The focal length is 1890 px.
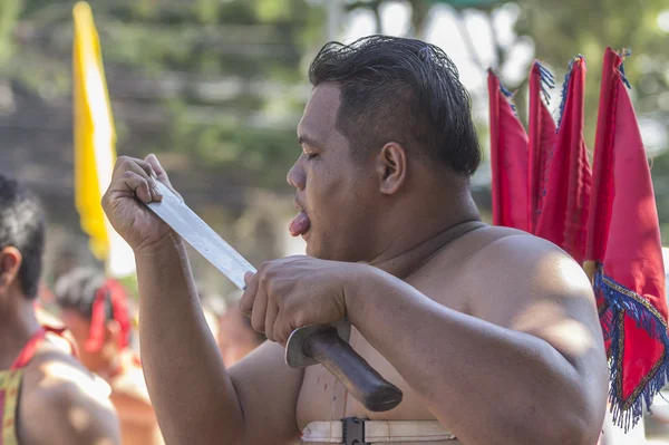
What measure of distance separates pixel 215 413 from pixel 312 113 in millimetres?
803

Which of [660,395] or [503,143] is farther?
[503,143]

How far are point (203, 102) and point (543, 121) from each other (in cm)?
3741

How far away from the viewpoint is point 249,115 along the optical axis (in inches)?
1699

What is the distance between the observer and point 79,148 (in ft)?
44.3

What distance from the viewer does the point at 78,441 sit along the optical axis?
603cm

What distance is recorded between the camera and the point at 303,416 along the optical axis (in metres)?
4.65

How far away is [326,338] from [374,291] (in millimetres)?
123

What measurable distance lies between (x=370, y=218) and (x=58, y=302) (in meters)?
8.71

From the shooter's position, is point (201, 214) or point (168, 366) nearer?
point (168, 366)

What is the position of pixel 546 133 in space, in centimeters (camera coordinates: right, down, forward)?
(66, -28, 581)

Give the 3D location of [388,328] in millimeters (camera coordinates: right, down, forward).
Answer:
(94, 184, 3272)

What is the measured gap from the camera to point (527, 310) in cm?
348

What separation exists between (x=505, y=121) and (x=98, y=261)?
54346 mm

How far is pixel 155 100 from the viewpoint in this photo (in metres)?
43.2

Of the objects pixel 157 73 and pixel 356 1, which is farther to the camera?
pixel 157 73

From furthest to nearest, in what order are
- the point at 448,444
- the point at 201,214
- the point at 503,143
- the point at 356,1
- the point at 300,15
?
the point at 201,214
the point at 300,15
the point at 356,1
the point at 503,143
the point at 448,444

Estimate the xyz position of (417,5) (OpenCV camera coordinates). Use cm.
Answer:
(129, -339, 2937)

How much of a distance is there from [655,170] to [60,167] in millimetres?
16788

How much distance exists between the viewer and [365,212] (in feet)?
13.8

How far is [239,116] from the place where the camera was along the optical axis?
43.0 m

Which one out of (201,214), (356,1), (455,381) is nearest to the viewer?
(455,381)

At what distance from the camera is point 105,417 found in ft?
20.6
